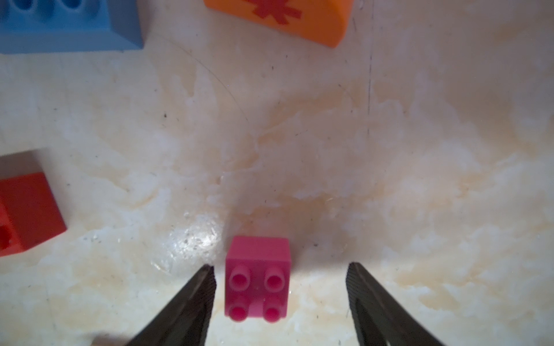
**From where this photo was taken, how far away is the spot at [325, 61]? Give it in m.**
0.101 meters.

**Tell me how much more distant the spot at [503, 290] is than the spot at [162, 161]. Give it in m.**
0.026 meters.

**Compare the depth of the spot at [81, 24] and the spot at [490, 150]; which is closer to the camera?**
The spot at [81, 24].

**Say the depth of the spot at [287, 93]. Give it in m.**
0.102 meters.

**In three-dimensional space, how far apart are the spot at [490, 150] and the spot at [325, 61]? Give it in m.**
0.109 meters.

